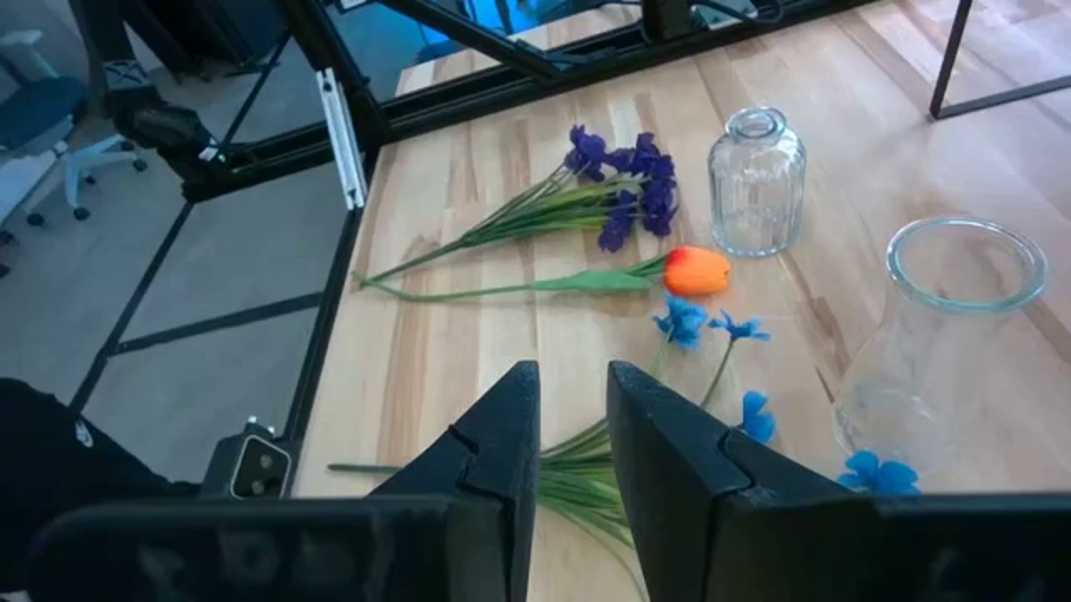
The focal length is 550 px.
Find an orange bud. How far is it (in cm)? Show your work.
Location: (696, 268)
Opposite edges: (665, 270), (730, 270)
Size in pixels = 730 - 665 = 65 px
Actual size ≈ 4.3 cm
Depth = focal length · actual size / size in pixels = 550 · 4.3 / 65 = 36.4 cm
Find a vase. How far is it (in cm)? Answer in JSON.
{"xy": [757, 164], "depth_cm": 34.0}
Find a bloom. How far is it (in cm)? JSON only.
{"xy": [879, 477], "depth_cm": 27.3}
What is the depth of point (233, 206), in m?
2.480
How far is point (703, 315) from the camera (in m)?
0.345
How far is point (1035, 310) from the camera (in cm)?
31.1
